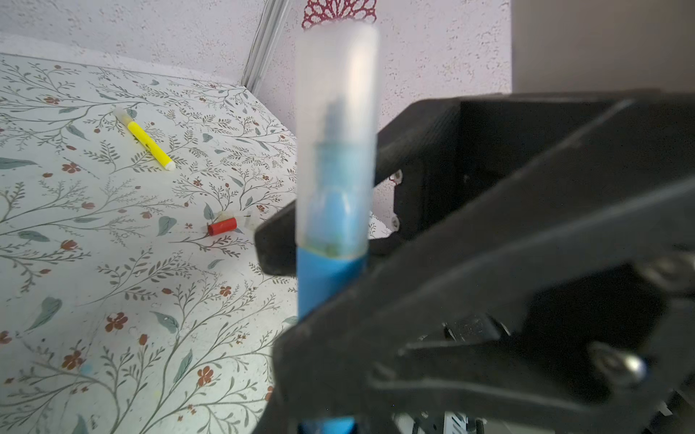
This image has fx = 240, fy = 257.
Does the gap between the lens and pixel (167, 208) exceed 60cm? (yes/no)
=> No.
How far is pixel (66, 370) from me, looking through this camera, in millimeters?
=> Pixel (66, 370) sits about 195mm away.
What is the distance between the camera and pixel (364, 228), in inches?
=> About 2.0in.
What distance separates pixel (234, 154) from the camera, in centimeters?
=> 49.6cm or so.
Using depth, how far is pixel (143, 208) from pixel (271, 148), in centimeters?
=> Close to 32.2cm.
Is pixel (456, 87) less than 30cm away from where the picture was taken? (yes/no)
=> No.
